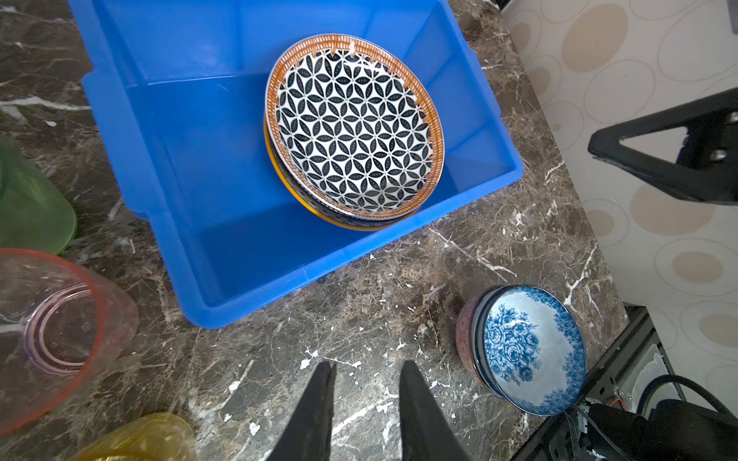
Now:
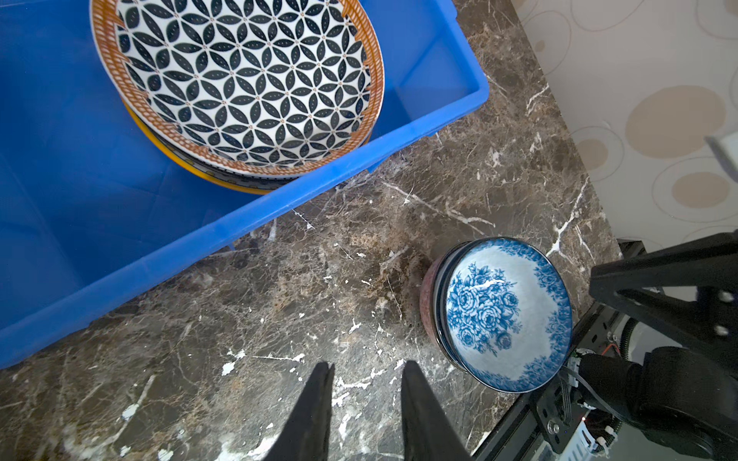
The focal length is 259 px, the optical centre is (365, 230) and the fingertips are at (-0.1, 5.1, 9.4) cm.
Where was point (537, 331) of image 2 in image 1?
[555, 368]
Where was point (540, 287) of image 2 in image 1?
[558, 331]
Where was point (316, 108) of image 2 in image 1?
[390, 167]
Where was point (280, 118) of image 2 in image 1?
[365, 173]
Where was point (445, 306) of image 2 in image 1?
[483, 337]
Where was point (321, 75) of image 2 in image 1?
[394, 143]
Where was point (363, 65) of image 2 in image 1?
[427, 140]
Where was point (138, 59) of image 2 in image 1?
[283, 126]
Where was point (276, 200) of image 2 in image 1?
[369, 243]
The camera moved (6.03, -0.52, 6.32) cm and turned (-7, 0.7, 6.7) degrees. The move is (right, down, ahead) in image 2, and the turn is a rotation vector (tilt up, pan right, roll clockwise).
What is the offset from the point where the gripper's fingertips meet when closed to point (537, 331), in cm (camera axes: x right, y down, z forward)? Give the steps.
Same point in image 1: (555, 368)
Lens distortion: small, but non-square pixels can throw off triangulation
Depth ≈ 24.0 cm
Right of the camera ≈ 16.0 cm
Down from the camera ≈ 8.8 cm
Offset = (right, down, depth) - fingertips = (16.0, 8.8, 24.0) - (-0.1, 5.1, 9.4) = (16.1, 3.7, 14.6) cm
Between the fingers? no
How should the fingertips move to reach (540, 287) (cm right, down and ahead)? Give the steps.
Same point in image 1: (558, 331)
Lens distortion: small
Without the rotation = (558, 331) rotated by (7, -0.7, -6.7) degrees = (555, 274)
Parallax in x = 555 - 540 = 15 px
Pixels from centre = 555 - 365 = 190 px
Depth = (focal length × move right - pixels from centre × move ahead) / parallax = (259 × 6.03 - 190 × 6.32) / 15 = (1561.77 - 1200.8) / 15 = 360.97 / 15 = 24.1 cm
Right of the camera ≈ 16.3 cm
Down from the camera ≈ 4.9 cm
Offset = (right, down, depth) - fingertips = (16.3, 4.9, 24.1) - (-0.1, 5.1, 9.4) = (16.4, -0.2, 14.7) cm
Between the fingers? no
